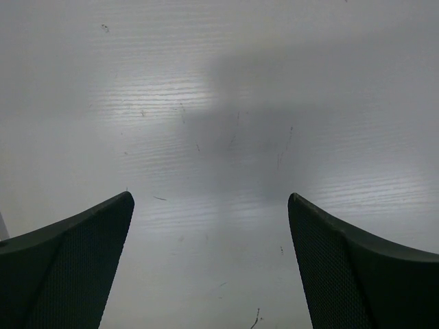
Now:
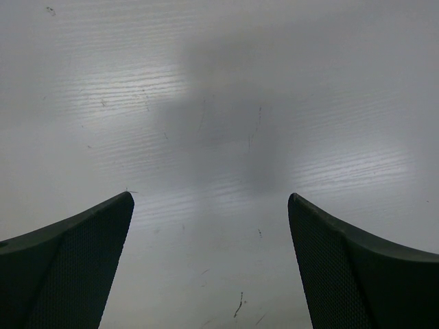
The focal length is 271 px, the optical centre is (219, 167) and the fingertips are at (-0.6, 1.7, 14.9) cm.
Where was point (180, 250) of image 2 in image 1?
[201, 260]
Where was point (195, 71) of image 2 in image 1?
[231, 88]
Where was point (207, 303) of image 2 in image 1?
[223, 316]
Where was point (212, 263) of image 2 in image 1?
[232, 276]
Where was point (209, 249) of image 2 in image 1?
[230, 262]
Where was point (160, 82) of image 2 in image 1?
[197, 97]
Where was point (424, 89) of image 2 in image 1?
out of view
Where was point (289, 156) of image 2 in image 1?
[317, 176]
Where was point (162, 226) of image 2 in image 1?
[187, 235]
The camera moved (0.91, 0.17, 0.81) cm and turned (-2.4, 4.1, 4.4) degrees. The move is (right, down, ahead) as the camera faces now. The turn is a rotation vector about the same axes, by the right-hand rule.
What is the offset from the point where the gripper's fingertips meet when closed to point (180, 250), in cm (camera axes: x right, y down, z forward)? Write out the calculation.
Same point in image 1: (201, 260)
Lens distortion: small
Corrected for the turn = (201, 260) rotated by (2.4, -4.1, -4.4) degrees = (189, 250)
Parallax in x = 189 - 180 = 9 px, too small to triangulate
Depth by eye ≈ 29.9 cm
Right of the camera ≈ -4.4 cm
Down from the camera ≈ 9.3 cm
From the fingertips = (right, down, depth) - fingertips = (-4.4, 9.3, 29.9) - (-0.6, 1.7, 14.9) = (-3.8, 7.6, 15.0) cm
Between the fingers? no
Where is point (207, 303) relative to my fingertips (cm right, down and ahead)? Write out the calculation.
Same point in image 1: (223, 316)
Lens distortion: small
Corrected for the turn = (223, 316) rotated by (2.4, -4.1, -4.4) degrees = (214, 302)
Parallax in x = 214 - 207 = 7 px, too small to triangulate
Depth by eye ≈ 32.8 cm
Right of the camera ≈ -1.5 cm
Down from the camera ≈ 16.8 cm
From the fingertips = (right, down, depth) - fingertips = (-1.5, 16.8, 32.8) - (-0.6, 1.7, 14.9) = (-0.9, 15.1, 17.9) cm
Between the fingers? no
